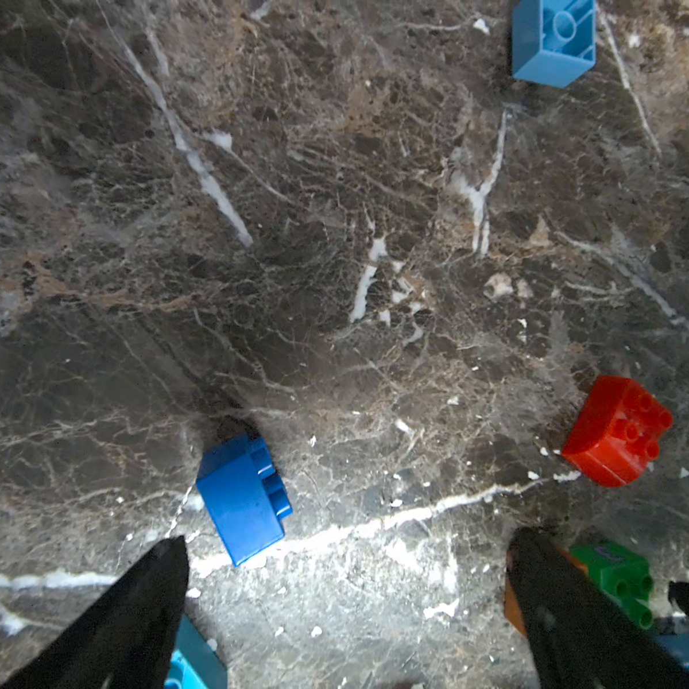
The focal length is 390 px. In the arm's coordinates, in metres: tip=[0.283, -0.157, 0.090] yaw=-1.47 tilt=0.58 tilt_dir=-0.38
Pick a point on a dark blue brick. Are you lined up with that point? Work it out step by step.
Dark blue brick: at (244, 498)
Where the gripper would land: (294, 464)
Offset right in the image ≈ -0.022 m
Offset up in the image ≈ -0.001 m
Image right, in the arm's axes = (cos(yaw), sin(yaw)) = (cos(-1.47), sin(-1.47)) = (0.101, -0.995)
Image up, in the arm's axes = (-sin(yaw), cos(yaw)) = (0.995, 0.101)
Move = offset right × image right + offset up × image up = -0.022 × (0.101, -0.995) + (-0.001) × (0.995, 0.101) = (-0.003, 0.022) m
New position = tip + move = (0.283, -0.157) + (-0.003, 0.022) = (0.280, -0.135) m
Distance to move = √((-0.003)² + 0.022²) = 0.022 m
Lined up (within 0.02 m)? 0.022 ≥ 0.02, so no
